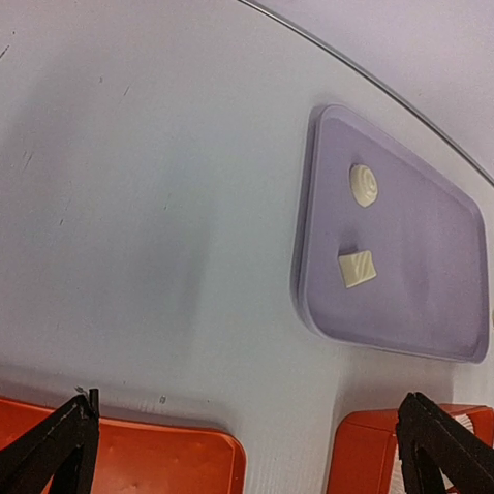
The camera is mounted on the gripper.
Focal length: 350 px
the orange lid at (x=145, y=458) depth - 0.176 m
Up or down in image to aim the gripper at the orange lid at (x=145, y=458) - down
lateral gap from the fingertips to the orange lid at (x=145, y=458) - left 0.061 m
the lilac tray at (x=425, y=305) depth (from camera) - 0.327 m
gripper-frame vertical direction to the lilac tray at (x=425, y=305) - down
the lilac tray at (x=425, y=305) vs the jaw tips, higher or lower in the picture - higher
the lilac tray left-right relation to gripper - right
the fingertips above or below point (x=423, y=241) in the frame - below
